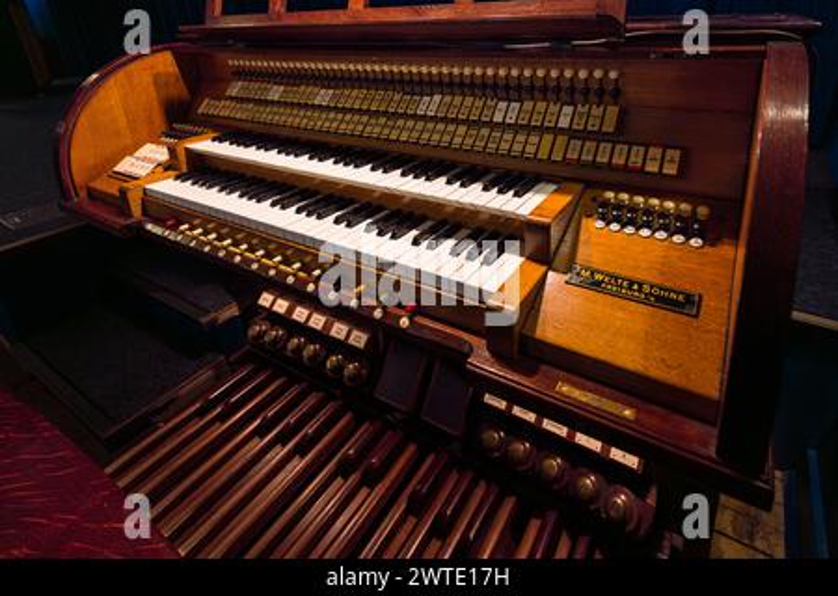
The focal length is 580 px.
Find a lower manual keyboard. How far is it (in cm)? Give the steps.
Location: (354, 231)
Edge pixels: (149, 187), (518, 269)
Size in pixels = sqrt((518 - 149)^2 + (269 - 187)^2) = 378 px
Physical size ≈ 69.7 cm
Distance = focal length * physical size / size in pixels = 580 * 69.7 / 378 = 106.9 cm
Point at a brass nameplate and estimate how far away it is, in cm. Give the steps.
Location: (635, 291)
Edge pixels: (570, 274), (701, 308)
Size in pixels = sqrt((701 - 570)^2 + (308 - 274)^2) = 135 px
Physical size ≈ 19.8 cm
Distance = focal length * physical size / size in pixels = 580 * 19.8 / 135 = 85.1 cm
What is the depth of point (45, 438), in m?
0.937
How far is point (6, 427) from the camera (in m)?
0.962
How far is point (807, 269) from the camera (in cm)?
115.5
